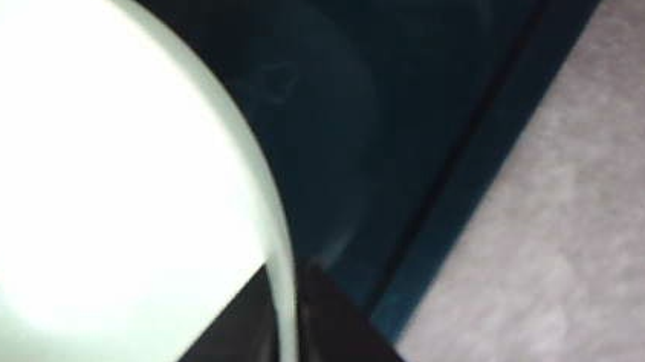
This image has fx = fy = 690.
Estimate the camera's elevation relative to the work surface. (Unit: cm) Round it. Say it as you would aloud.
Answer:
eighteen centimetres
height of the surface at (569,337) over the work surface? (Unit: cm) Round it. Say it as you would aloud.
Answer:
zero centimetres
